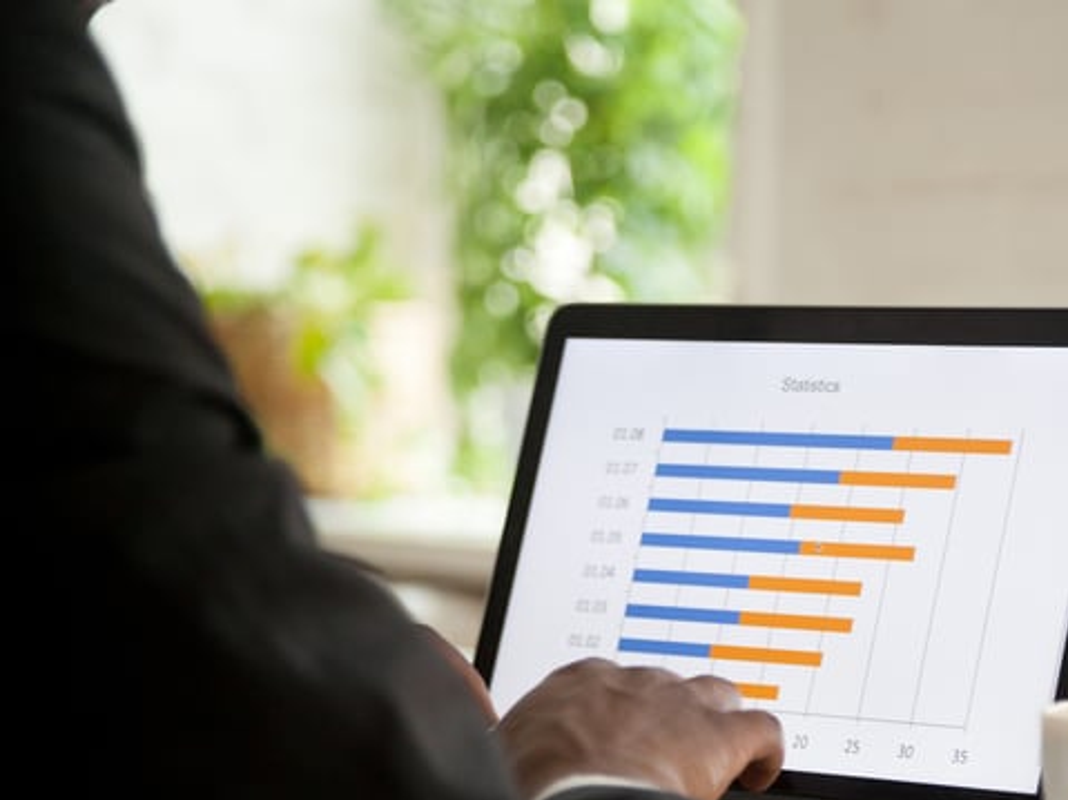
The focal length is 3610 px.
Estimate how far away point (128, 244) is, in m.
1.338
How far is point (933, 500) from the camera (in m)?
1.787
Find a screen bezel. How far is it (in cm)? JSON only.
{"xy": [868, 330], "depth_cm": 185.5}
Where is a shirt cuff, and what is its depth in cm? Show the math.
Location: (587, 783)
Opposite edges: (531, 798), (661, 787)
Size in pixels = sqrt((661 - 531)^2 + (798 - 787)^2) = 130 px
True size ≈ 5.3 cm
Depth = focal length * true size / size in pixels = 3610 * 5.3 / 130 = 147.2 cm
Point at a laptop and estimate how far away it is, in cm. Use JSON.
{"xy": [837, 551], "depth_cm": 180.3}
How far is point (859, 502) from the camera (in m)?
1.808
